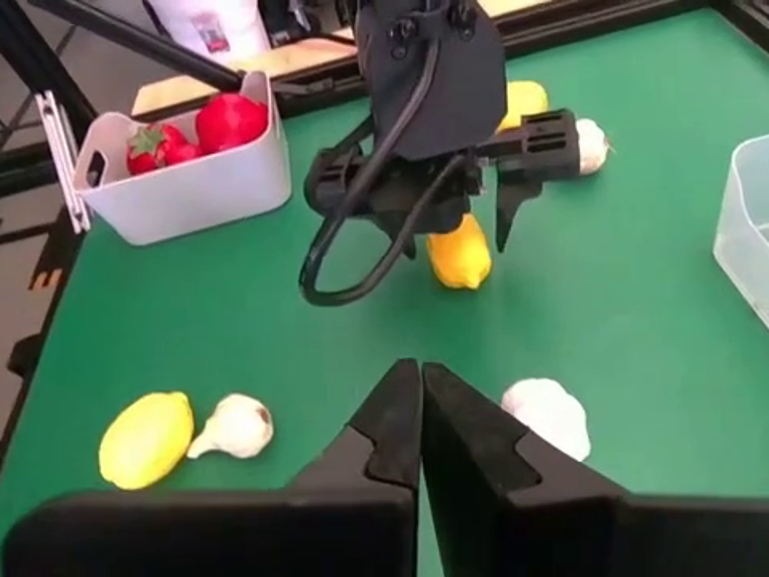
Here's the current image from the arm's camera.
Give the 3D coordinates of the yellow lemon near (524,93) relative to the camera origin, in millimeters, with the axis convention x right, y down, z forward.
134, -179, 466
